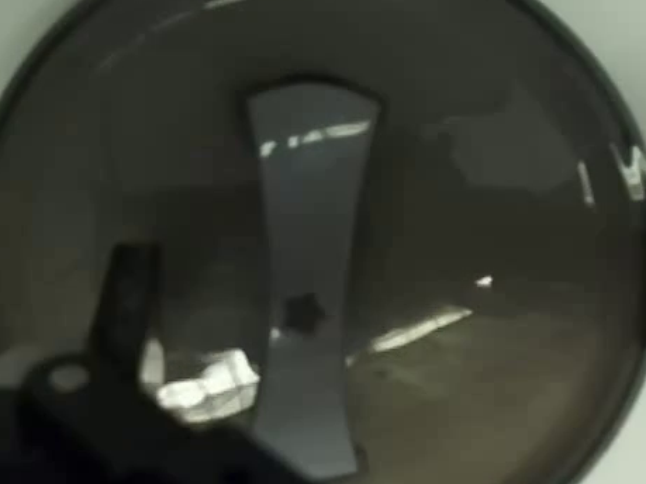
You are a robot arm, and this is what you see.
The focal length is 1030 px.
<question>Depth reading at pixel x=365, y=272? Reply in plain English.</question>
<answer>Pixel x=365, y=272 sits about 6.6 inches away.</answer>
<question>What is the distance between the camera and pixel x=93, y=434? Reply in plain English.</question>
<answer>Close to 4.2 inches.</answer>
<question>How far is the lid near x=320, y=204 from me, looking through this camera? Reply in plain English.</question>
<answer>The lid near x=320, y=204 sits about 6.3 inches away.</answer>
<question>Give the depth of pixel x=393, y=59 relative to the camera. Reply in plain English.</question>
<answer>Looks like 6.2 inches.</answer>
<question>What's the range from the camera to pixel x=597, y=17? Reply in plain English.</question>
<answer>Depth: 6.4 inches.</answer>
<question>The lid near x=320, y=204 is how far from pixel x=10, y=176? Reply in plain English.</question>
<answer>Approximately 2.0 inches.</answer>
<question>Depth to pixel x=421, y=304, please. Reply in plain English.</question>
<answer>Approximately 6.7 inches.</answer>
